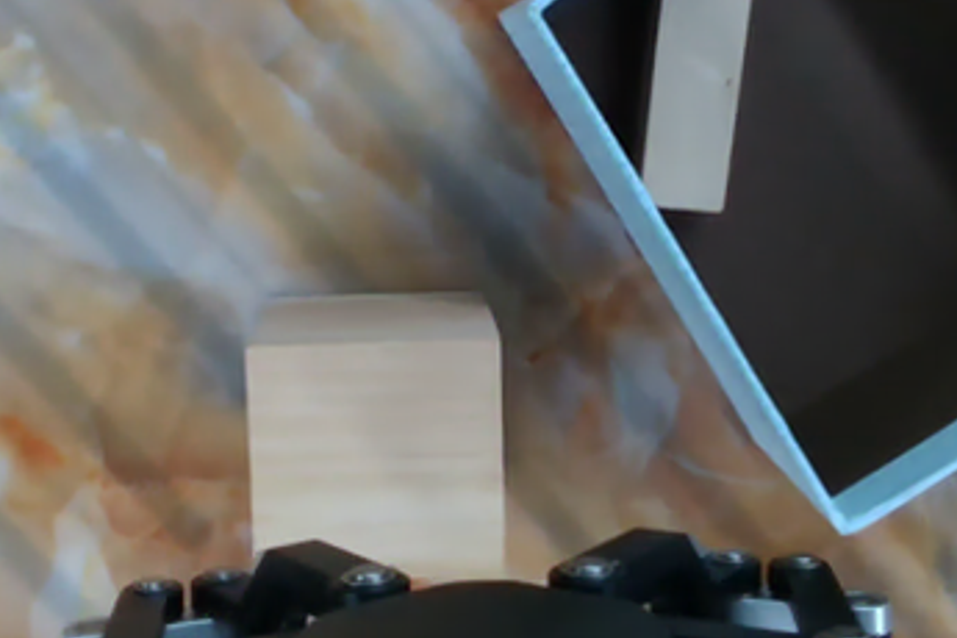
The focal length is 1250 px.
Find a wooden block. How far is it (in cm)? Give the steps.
Position in the image: (375, 367)
Edges: (251, 440), (501, 435)
Apparent size = sqrt((501 - 251)**2 + (440 - 435)**2) = 250 px
Real size ~ 5.8 cm
Distance = focal length * real size / apparent size = 1250 * 5.8 / 250 = 29.0 cm
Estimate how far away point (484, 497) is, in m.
0.298
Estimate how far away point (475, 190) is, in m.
0.348
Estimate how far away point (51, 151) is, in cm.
33.7
